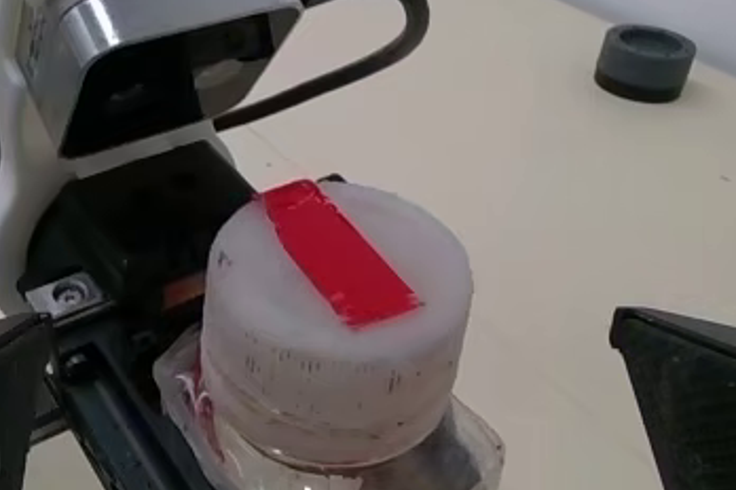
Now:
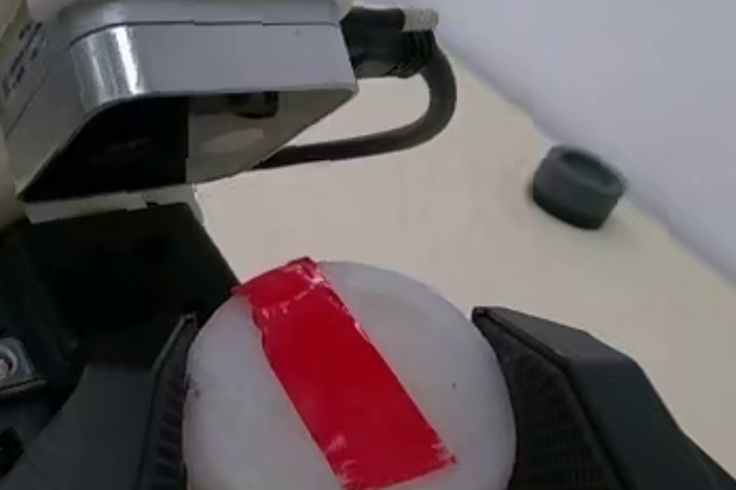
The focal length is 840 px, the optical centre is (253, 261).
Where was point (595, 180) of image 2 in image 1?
[659, 51]
